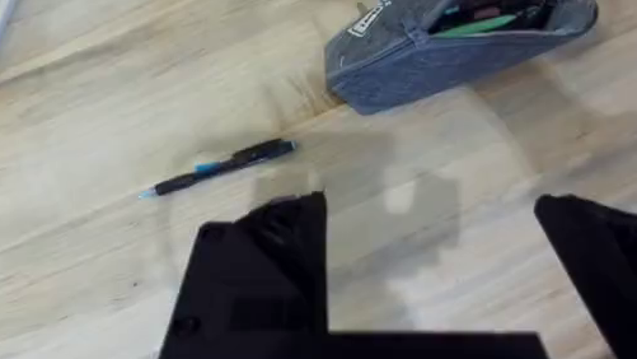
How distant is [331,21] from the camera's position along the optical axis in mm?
431

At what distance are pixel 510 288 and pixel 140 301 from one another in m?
0.35

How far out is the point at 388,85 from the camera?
384 millimetres

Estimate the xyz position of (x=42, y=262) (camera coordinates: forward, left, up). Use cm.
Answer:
(42.0, 24.6, -7.4)

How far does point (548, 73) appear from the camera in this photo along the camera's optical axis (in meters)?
0.44

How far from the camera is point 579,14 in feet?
1.23

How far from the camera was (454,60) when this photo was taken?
14.29 inches

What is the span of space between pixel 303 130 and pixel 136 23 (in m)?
0.18

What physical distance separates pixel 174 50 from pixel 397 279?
0.30 meters

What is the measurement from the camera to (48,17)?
16.42 inches

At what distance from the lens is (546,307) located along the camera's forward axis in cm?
44.6

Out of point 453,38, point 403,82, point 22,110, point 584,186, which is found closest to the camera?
point 453,38

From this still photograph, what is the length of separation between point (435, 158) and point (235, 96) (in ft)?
0.64

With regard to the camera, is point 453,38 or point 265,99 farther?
point 265,99

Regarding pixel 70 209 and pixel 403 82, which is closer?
pixel 403 82

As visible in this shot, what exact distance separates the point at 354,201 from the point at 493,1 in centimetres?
21.8

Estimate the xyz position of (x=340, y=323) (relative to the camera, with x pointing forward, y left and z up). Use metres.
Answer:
(0.436, -0.020, -0.135)

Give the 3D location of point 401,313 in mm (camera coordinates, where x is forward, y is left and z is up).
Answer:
(438, -78, -126)

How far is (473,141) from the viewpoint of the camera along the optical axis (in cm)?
44.1

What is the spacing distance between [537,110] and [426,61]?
0.507ft

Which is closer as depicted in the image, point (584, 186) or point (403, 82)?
point (403, 82)

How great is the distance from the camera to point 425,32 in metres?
0.34

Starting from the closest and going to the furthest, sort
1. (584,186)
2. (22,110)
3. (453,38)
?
1. (453,38)
2. (22,110)
3. (584,186)
